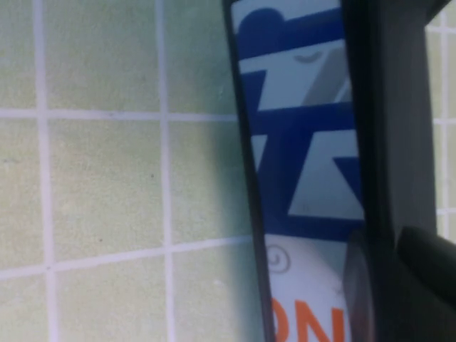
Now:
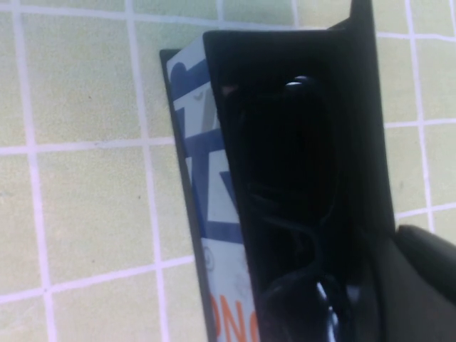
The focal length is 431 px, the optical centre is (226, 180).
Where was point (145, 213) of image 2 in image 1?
[158, 193]
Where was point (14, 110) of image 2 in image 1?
[26, 69]
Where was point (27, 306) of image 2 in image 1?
[27, 284]
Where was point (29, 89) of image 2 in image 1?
[44, 47]
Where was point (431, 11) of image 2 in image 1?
out of view
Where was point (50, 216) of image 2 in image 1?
[58, 189]
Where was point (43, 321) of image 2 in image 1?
[44, 301]
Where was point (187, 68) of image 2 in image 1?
moved
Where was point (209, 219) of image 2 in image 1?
moved
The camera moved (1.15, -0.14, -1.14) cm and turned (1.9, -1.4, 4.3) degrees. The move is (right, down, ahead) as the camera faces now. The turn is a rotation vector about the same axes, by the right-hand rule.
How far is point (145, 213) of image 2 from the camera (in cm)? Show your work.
Match in image 1: (158, 193)
Lens distortion: small
Without the rotation = (158, 193) rotated by (-1.9, 1.4, -4.3) degrees = (170, 212)
Parallax in x = 170 - 145 = 25 px
Pixels from centre = 170 - 226 = -56 px
Depth = (focal length * move right - pixels from centre * move ahead) / parallax = (431 * 1.15 - (-56) * (-1.14)) / 25 = (495.65 - 63.84) / 25 = 431.81 / 25 = 17.3 cm
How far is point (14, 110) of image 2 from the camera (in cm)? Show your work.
Match in image 1: (26, 69)
Lens distortion: small
Without the rotation = (26, 69) rotated by (-1.9, 1.4, -4.3) degrees = (33, 100)
Parallax in x = 33 - 14 = 19 px
Pixels from centre = 33 - 226 = -193 px
Depth = (focal length * move right - pixels from centre * move ahead) / parallax = (431 * 1.15 - (-193) * (-1.14)) / 19 = (495.65 - 220.02) / 19 = 275.63 / 19 = 14.5 cm
